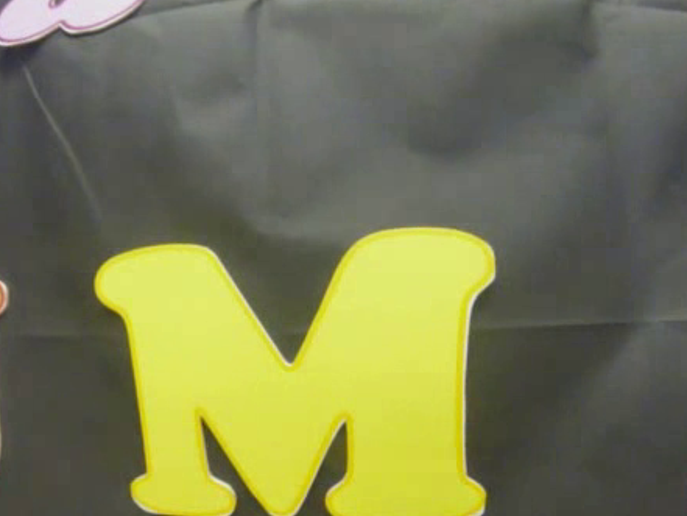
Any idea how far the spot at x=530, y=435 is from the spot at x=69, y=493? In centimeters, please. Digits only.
46.0
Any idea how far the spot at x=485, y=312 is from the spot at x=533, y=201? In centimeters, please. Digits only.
11.7
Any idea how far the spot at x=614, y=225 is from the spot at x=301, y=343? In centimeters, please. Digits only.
30.0
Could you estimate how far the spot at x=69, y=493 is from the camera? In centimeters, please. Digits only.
40.2
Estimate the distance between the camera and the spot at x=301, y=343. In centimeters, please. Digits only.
40.3
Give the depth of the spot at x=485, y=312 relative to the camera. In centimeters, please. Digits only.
39.6
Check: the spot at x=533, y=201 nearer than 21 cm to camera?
No.
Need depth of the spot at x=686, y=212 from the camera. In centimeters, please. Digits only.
38.6
